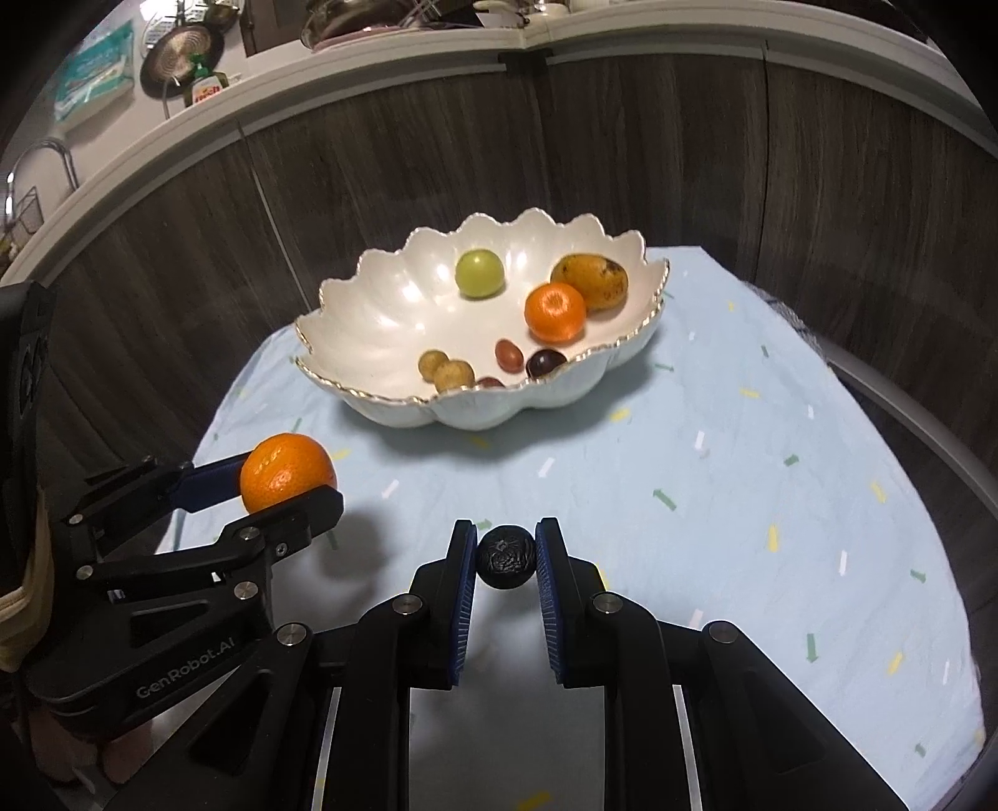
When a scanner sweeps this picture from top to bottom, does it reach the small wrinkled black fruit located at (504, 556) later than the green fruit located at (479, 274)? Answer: yes
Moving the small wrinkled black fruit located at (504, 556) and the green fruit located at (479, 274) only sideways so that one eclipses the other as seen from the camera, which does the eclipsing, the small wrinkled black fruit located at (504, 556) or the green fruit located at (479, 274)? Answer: the small wrinkled black fruit
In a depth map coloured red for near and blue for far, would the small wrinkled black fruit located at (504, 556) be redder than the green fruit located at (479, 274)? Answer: yes
